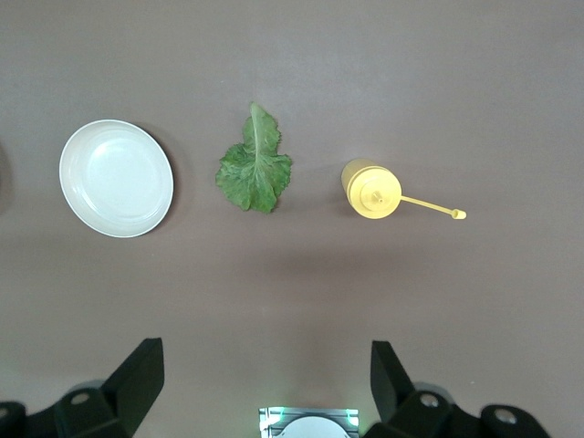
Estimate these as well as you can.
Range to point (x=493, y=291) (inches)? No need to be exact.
24 inches.
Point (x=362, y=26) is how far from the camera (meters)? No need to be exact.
0.53 meters.
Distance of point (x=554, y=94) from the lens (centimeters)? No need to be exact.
53 centimeters.
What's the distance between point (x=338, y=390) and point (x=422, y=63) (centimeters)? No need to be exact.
60 centimeters.
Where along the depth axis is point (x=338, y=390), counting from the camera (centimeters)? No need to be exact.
68 centimeters.
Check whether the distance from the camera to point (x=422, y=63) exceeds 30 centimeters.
Yes.
